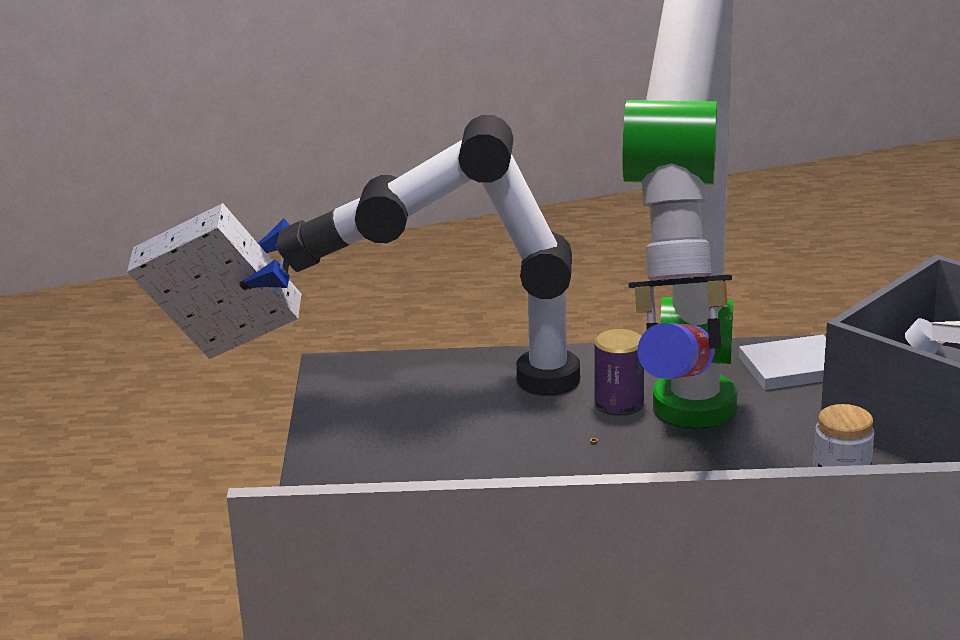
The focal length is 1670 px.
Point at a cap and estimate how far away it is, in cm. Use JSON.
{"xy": [922, 336], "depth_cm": 242.2}
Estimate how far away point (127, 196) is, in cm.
462.8
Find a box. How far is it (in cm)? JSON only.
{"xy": [786, 361], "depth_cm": 258.3}
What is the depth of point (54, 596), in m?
3.362
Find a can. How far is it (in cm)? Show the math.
Pixel: (618, 372)
Edge pixels: (619, 329), (619, 414)
Apparent size = 414 - 329 = 85 px
Actual size ~ 12.6 cm
Depth = focal length * actual size / apparent size = 1670 * 12.6 / 85 = 247.6 cm
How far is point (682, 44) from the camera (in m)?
1.967
